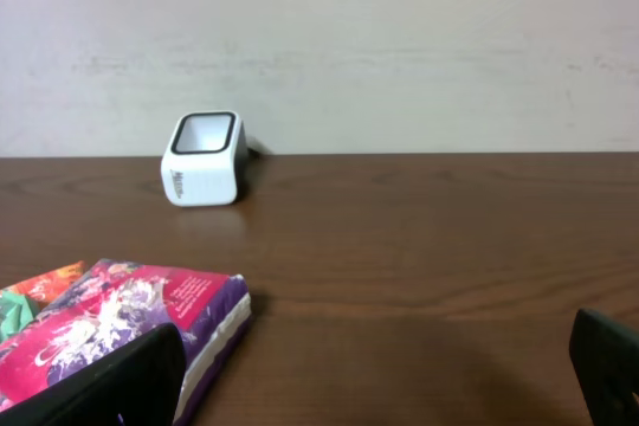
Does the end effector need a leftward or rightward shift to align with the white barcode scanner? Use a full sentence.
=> Measured against the claw, the white barcode scanner lies left.
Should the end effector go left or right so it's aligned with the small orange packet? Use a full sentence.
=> The side of the gripper that the small orange packet is on is the left.
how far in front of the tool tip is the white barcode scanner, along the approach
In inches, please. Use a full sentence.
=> The axial distance from the jaws to the white barcode scanner is 14.5 inches.
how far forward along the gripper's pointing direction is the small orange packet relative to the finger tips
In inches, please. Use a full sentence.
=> Measured along the approach axis, the fingertips are short of the small orange packet by 7.2 inches.
